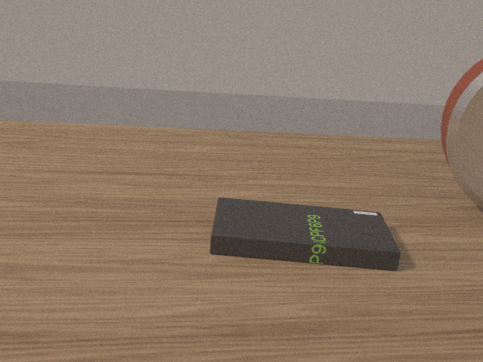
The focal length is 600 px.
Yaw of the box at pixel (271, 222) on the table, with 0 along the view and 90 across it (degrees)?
About 90°
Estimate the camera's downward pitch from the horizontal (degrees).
About 19°
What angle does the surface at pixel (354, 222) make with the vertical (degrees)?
About 90°
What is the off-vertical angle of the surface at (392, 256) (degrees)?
About 0°
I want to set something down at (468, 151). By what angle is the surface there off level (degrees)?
About 90°
